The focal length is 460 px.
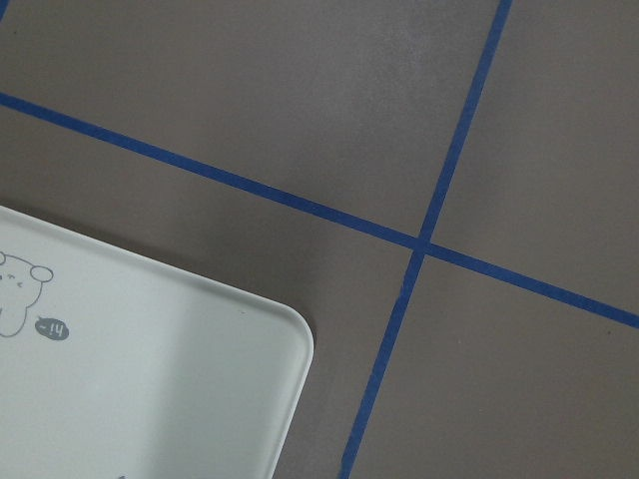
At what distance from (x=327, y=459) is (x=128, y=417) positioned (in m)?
0.161

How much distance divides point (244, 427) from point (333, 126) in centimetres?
25.3

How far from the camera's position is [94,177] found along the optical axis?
37.9 cm

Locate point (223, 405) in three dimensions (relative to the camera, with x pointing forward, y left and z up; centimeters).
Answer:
(36.4, 7.6, -13.3)

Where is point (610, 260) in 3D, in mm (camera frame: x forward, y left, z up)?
(372, -235, -19)

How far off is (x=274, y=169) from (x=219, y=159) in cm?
4.6

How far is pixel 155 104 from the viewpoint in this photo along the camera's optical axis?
0.383 metres

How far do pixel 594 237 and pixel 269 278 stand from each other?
0.874ft

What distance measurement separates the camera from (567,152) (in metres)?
0.378

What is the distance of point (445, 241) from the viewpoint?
37.4cm

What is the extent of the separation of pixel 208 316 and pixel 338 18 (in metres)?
0.270

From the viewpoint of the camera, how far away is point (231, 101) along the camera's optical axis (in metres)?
0.383

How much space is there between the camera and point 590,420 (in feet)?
1.194

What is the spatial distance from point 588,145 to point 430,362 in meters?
0.221

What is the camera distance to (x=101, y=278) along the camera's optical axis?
0.372 meters

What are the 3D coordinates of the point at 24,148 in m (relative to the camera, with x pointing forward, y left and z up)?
(0.381, 0.245, 0.075)

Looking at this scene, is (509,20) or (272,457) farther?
(509,20)

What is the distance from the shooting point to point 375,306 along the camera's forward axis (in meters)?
0.371

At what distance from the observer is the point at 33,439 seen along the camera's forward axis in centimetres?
36.4
